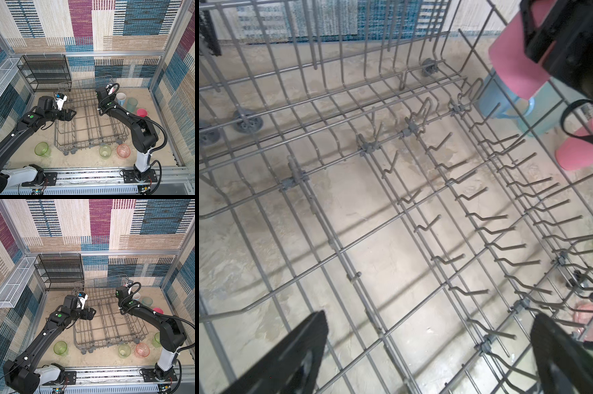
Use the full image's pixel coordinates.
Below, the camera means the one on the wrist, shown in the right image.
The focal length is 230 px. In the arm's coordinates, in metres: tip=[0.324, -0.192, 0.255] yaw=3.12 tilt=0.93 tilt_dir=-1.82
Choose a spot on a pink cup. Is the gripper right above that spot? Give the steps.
Pink cup: pixel (510, 70)
Where the gripper would land: (374, 314)
Offset right in the picture ~ 0.112 m
Offset up in the picture ~ 0.234 m
Picture right, in the arm's axes = (cos(yaw), sin(yaw)) = (cos(3.12), sin(3.12)) = (-1.000, 0.022)
Picture up, in the arm's axes = (-sin(yaw), cos(yaw)) = (-0.022, -1.000)
Move = offset right * picture right + offset up * picture up = 0.112 * (-1.000, 0.022) + 0.234 * (-0.022, -1.000) = (-0.117, -0.232) m
Goal = tip + move = (0.324, -0.192) + (-0.117, -0.232) = (0.207, -0.424) m
Length of the move = sqrt((-0.117)**2 + (-0.232)**2) = 0.260 m
Lined up (within 0.02 m)? 0.260 >= 0.02, so no
